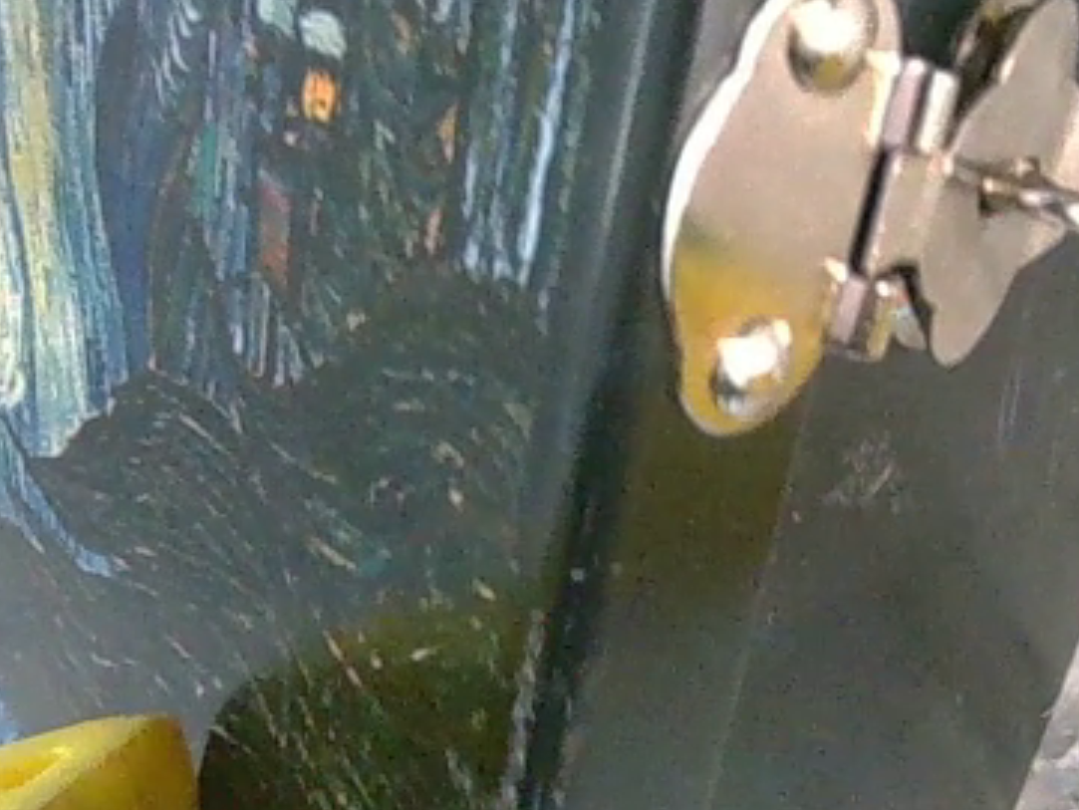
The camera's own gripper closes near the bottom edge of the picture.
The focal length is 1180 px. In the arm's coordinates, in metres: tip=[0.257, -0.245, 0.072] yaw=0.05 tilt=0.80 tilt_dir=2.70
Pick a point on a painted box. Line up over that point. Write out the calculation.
Painted box: pixel (186, 159)
Where the gripper would land: (724, 780)
Offset right in the picture ≈ -0.023 m
Offset up in the picture ≈ 0.049 m
Picture right, in the arm's axes = (cos(yaw), sin(yaw)) = (cos(0.05), sin(0.05)) = (0.999, 0.050)
Picture up, in the arm's axes = (-sin(yaw), cos(yaw)) = (-0.050, 0.999)
Move = offset right * picture right + offset up * picture up = -0.023 * (0.999, 0.050) + 0.049 * (-0.050, 0.999) = (-0.025, 0.048) m
New position = tip + move = (0.257, -0.245) + (-0.025, 0.048) = (0.232, -0.197) m
Length of the move = sqrt((-0.025)^2 + 0.048^2) = 0.054 m
Lined up to begin with (within 0.02 m)? 0.054 >= 0.02, so no
